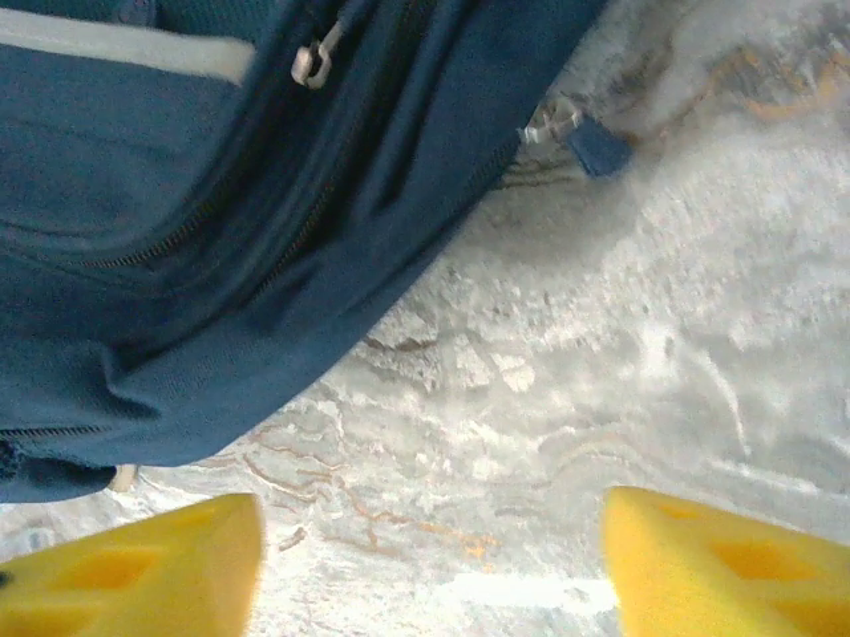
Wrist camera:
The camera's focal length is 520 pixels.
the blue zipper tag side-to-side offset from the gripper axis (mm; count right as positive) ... 51
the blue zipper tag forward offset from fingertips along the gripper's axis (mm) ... 91
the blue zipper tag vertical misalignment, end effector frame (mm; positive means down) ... -52
